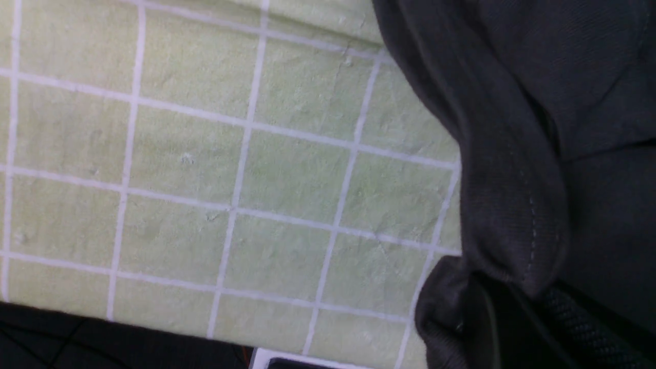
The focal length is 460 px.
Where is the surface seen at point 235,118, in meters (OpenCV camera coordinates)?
(-0.040, -0.029, 0.201)

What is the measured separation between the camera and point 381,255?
223 millimetres

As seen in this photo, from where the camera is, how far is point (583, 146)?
7.65 inches

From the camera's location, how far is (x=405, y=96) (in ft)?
0.666

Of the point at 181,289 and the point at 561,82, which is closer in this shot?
the point at 561,82

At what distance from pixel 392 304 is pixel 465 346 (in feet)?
0.386

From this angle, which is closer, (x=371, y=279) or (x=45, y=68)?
(x=45, y=68)

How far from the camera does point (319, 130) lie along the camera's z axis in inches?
8.07

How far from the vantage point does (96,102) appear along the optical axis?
19.5 cm

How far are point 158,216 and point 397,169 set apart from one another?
4.35 inches

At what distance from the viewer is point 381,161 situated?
21.0 centimetres

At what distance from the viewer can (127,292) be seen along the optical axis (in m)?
0.219

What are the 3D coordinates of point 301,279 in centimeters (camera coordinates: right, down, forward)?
(-1.3, 4.6, 22.3)

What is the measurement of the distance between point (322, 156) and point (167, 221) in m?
0.076

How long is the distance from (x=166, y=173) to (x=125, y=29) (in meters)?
0.061

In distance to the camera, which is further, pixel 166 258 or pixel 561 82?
pixel 166 258

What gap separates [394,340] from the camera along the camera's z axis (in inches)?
9.27

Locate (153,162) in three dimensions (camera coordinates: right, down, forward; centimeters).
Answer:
(-7.6, -1.0, 20.4)

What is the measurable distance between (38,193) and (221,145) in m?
0.082

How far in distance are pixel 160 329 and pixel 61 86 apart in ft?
0.392

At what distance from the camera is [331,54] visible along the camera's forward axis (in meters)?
0.196
